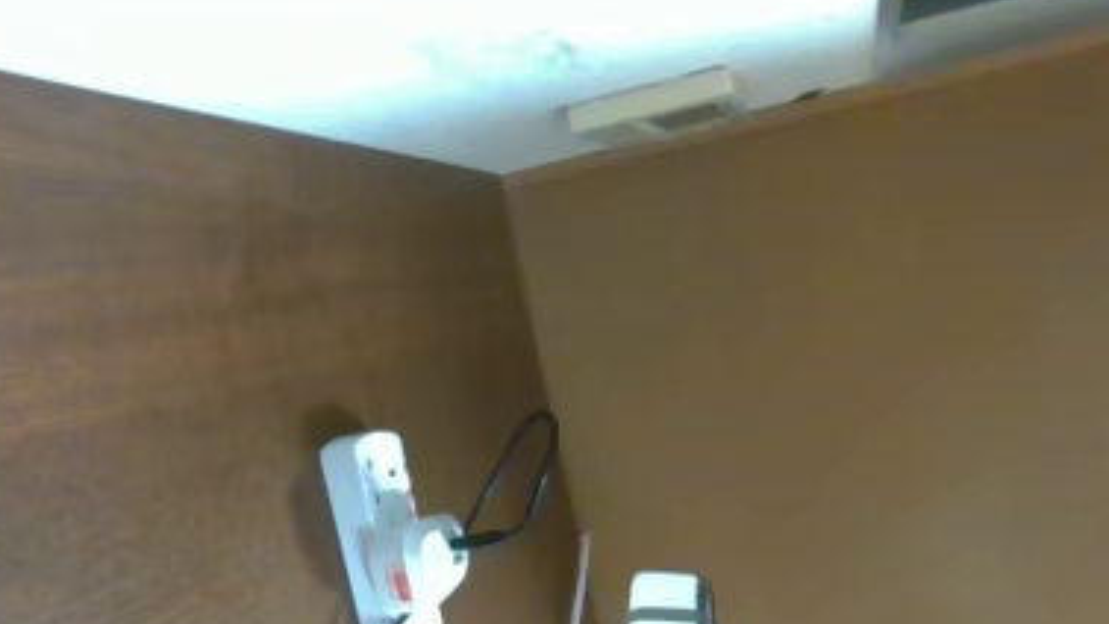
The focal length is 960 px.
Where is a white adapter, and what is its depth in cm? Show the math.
Location: (407, 566)
Opposite edges: (357, 612), (452, 590)
Span in the image = √((452 − 357)² + (612 − 590)²) = 98 px
Actual span ≈ 6.0 cm
Distance = focal length × actual span ÷ span in the image = 960 × 6.0 ÷ 98 = 58.8 cm
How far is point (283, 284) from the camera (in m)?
0.562
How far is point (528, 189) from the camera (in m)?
0.946
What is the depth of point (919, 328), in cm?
87.4
